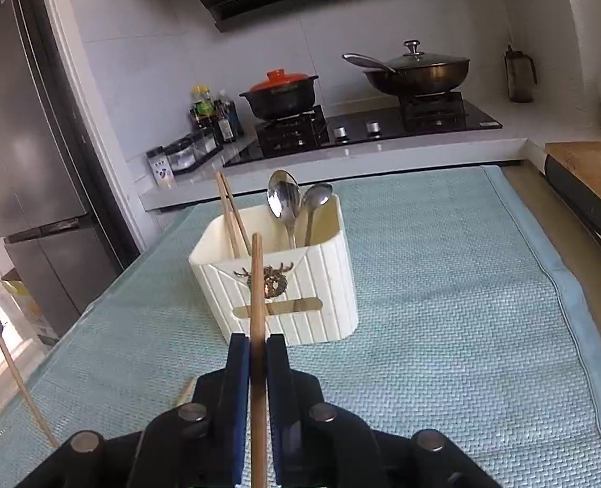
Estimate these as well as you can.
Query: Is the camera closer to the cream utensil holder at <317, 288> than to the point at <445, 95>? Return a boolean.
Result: true
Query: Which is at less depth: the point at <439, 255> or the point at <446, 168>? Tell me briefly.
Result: Going with the point at <439, 255>.
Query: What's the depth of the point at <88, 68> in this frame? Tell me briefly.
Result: Approximately 73.3 cm.
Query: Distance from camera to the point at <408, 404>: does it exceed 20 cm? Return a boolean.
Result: true
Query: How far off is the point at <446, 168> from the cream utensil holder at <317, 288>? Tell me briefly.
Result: Approximately 53.1 cm.
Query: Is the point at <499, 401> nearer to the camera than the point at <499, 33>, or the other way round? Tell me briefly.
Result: Closer: the point at <499, 401>
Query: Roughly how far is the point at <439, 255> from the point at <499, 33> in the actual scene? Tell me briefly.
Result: About 105.1 cm.
